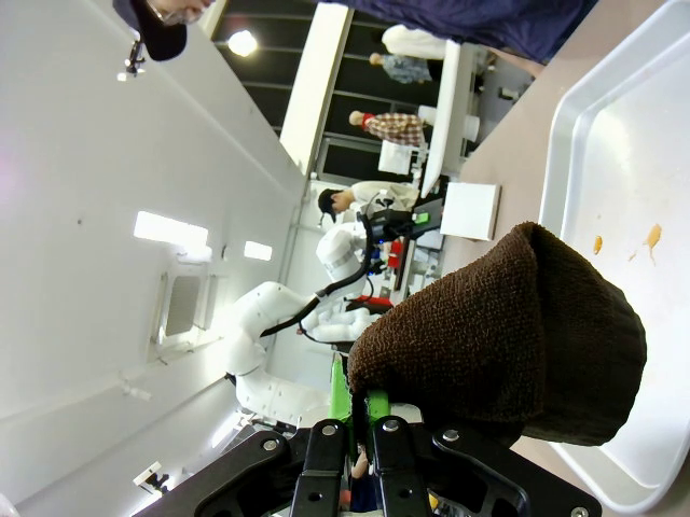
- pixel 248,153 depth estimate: 382 cm
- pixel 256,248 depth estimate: 464 cm
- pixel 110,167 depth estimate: 194 cm
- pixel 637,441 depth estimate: 20 cm
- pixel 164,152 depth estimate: 244 cm
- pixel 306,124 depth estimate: 520 cm
